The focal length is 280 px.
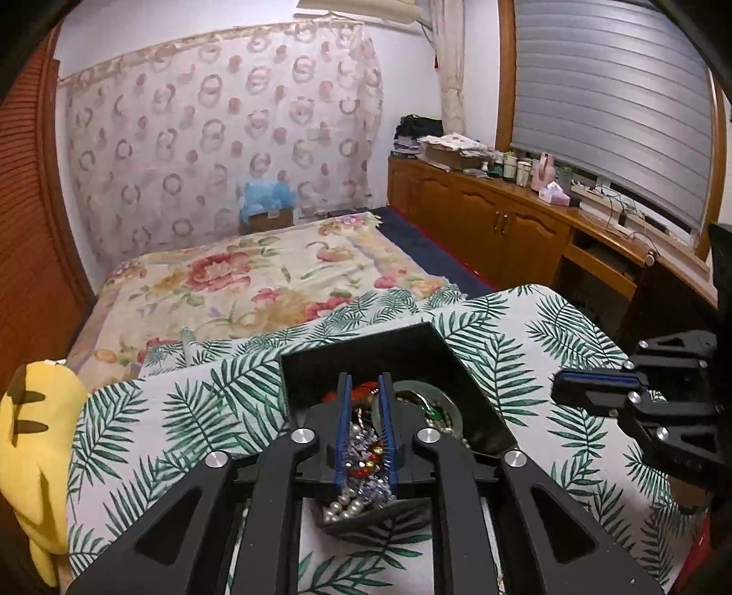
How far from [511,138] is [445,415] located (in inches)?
79.31

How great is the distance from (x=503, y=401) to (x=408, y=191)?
1.985 metres

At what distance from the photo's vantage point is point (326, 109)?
61.89 inches

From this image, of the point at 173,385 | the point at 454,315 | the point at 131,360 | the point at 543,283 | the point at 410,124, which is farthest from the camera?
the point at 410,124

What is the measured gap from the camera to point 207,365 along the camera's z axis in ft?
0.849

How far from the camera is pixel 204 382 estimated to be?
0.783 feet

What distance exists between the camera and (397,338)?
0.229m

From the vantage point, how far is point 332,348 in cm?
21.1

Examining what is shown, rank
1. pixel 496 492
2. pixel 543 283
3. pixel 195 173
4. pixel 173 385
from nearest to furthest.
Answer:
1. pixel 496 492
2. pixel 173 385
3. pixel 543 283
4. pixel 195 173

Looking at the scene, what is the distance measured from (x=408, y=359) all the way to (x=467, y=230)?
1.518 metres

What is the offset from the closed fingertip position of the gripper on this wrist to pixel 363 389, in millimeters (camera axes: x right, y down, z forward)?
(-2, 29, 92)

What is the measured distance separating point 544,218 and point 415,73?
1606 mm

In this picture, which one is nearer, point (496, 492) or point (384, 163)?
point (496, 492)

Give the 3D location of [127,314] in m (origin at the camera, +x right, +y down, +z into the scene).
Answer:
(-0.801, 0.011, 0.696)

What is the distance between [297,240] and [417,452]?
1.182 meters

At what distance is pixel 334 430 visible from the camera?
8.4cm

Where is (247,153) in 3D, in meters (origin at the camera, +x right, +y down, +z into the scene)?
(-0.791, -1.060, 1.550)

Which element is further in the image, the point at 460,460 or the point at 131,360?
the point at 131,360

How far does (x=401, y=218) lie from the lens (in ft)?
4.477

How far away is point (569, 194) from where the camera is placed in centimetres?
118.0

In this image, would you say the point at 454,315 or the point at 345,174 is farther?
the point at 345,174

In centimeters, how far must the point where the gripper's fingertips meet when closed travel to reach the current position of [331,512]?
9.0

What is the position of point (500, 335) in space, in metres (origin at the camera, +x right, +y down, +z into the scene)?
(0.158, 0.028, 0.303)

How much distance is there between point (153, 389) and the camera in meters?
0.223

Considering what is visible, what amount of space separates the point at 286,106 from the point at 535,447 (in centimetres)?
207.3

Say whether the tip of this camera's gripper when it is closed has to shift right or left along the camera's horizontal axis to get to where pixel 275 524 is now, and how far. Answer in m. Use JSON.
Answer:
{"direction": "left", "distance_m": 0.019}

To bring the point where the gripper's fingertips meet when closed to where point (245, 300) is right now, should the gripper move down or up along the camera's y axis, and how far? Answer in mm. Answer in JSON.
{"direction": "up", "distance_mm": 69}
